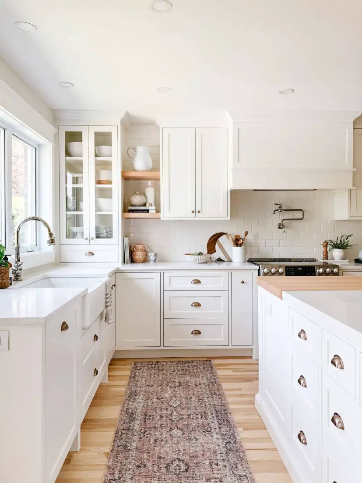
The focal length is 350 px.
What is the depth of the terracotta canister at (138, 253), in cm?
372.3
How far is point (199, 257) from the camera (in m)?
3.635
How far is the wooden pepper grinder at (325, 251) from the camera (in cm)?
388.7
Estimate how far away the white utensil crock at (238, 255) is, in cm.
375.4
